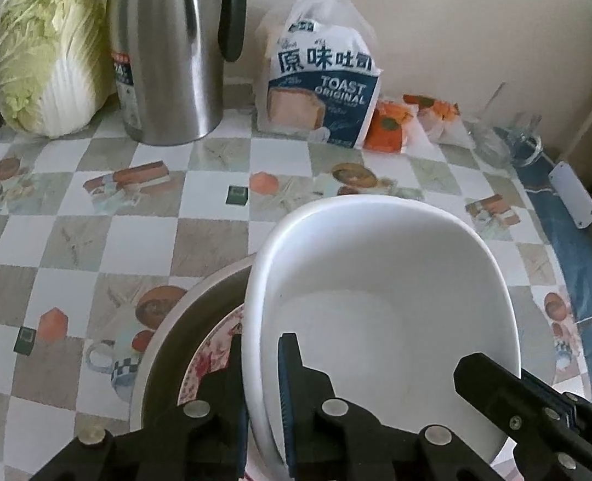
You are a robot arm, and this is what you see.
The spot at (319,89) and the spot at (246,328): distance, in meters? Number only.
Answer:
0.301
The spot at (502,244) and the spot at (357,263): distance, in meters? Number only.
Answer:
0.311
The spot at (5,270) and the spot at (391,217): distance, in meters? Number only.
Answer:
0.332
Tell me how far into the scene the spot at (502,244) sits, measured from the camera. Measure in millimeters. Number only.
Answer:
359
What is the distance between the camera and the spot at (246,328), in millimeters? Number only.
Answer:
88
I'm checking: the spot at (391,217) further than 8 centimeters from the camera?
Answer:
Yep
